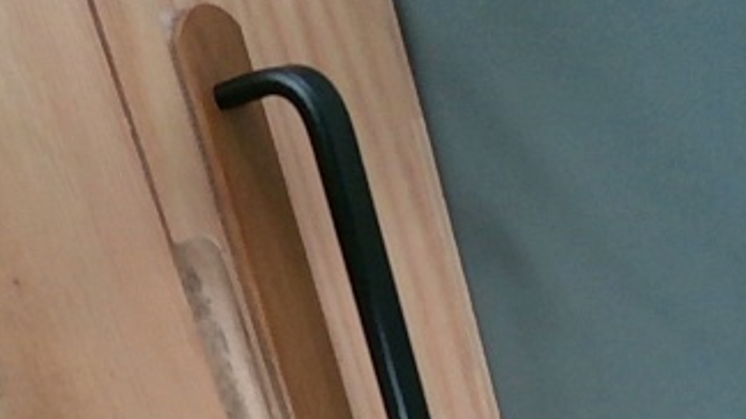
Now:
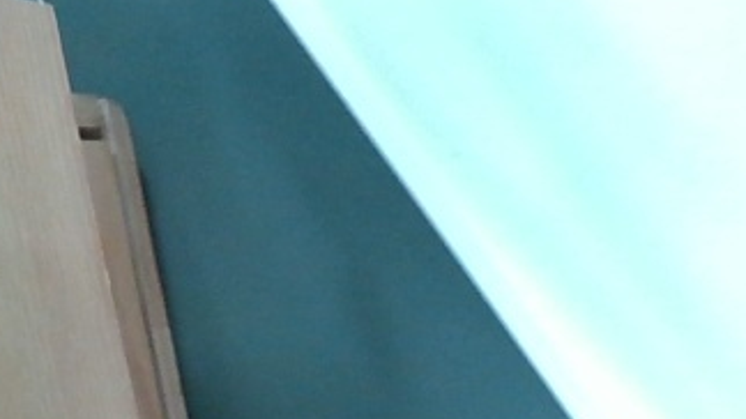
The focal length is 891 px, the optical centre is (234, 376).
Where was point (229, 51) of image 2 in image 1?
out of view
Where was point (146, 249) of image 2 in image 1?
[395, 21]
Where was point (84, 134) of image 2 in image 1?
out of view
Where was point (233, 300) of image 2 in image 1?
[515, 67]
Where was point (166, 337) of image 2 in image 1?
[424, 127]
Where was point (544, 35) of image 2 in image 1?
out of view
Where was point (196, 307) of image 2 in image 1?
[463, 84]
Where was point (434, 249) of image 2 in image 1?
out of view
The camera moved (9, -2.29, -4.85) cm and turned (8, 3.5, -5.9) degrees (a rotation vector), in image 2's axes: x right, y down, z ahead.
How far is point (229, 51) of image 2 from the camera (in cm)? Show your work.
Same point in image 1: out of view, so can't triangulate
Depth ≈ 36.0 cm
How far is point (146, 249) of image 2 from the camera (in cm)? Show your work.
Same point in image 1: (395, 21)
Lens distortion: small
Corrected for the turn = (395, 21) rotated by (-8, -3.5, 5.9) degrees = (361, 175)
Disparity in x = 361 - 146 = 215 px
Pixels from centre = 361 - 234 = 127 px
Depth = (focal length * move right - pixels from centre * move ahead) / disparity = (891 * 9 - 127 * (-4.85)) / 215 = (8019 - (-615.95)) / 215 = 8634.95 / 215 = 40.2 cm
